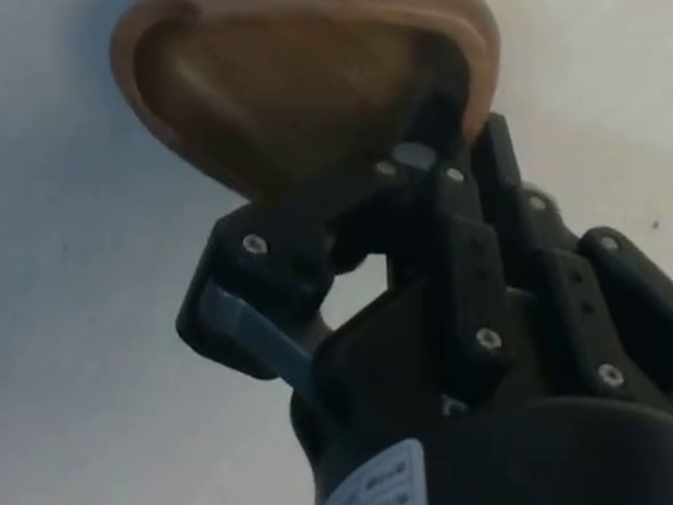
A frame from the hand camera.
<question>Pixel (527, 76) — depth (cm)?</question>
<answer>Around 28.5 centimeters.</answer>
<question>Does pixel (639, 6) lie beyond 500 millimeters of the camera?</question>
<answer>No.</answer>
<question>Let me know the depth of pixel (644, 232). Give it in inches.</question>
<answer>Around 13.1 inches.</answer>
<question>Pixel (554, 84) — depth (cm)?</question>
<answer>Around 28.7 centimeters.</answer>
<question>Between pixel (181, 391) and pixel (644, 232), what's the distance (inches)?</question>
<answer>Around 7.2 inches.</answer>
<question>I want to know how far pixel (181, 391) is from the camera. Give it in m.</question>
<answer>Around 0.363 meters.</answer>
